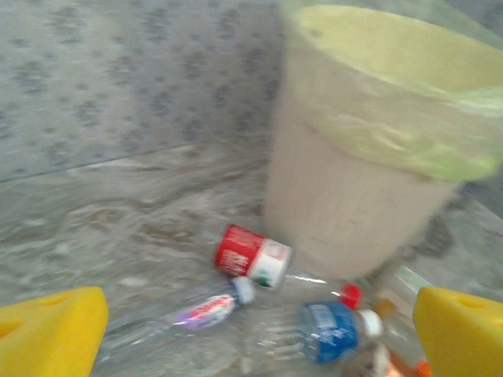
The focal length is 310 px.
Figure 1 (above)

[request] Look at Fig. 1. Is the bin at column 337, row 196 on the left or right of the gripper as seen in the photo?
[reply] right
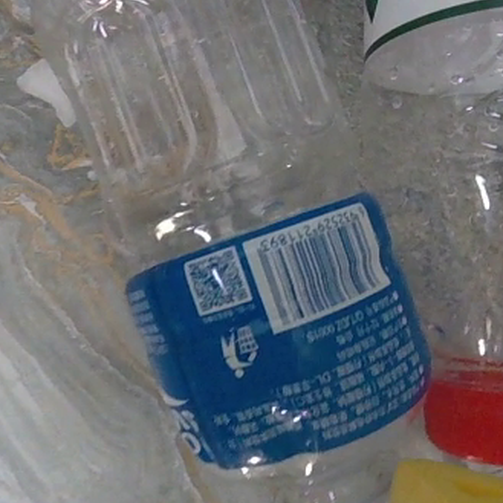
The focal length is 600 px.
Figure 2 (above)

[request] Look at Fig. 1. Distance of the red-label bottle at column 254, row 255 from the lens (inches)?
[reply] 15.3
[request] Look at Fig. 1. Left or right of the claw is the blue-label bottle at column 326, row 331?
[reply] right
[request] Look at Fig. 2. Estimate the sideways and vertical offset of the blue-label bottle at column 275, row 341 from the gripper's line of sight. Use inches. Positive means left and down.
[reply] [-0.7, -0.3]
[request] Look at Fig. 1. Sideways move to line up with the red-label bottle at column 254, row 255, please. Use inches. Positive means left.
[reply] 0.2
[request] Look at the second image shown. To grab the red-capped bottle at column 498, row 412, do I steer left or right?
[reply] right
